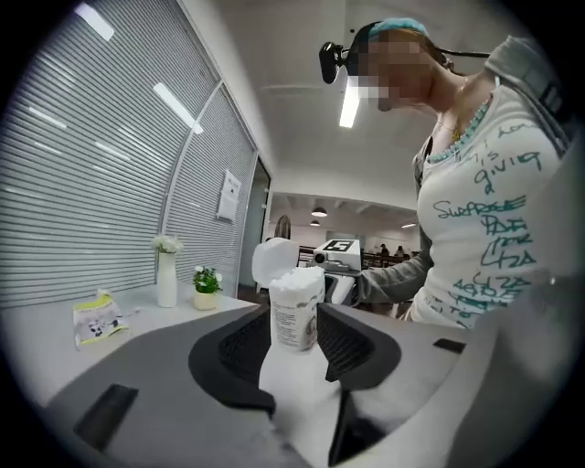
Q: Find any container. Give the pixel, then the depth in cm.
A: 296,311, 10.1 cm
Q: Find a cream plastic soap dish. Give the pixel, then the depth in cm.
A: I don't see a cream plastic soap dish.
